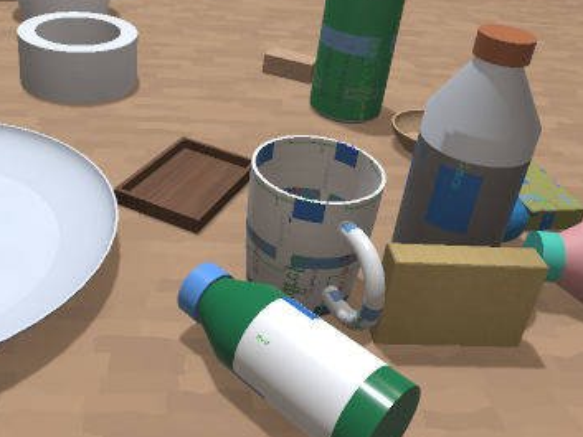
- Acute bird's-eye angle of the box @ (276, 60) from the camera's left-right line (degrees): 18
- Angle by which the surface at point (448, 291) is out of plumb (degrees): 0
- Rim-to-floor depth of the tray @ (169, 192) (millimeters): 8
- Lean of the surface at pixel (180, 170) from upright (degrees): 90
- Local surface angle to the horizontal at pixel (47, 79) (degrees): 90
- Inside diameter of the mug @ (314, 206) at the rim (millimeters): 69
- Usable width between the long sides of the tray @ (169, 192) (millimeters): 59
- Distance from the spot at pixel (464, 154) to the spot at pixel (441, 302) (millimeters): 80
